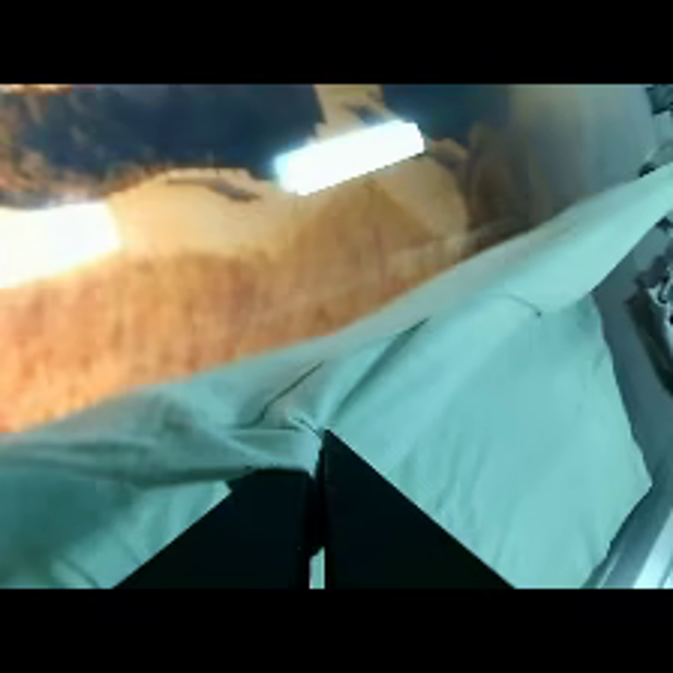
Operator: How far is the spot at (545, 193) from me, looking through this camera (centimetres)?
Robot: 71.8 cm
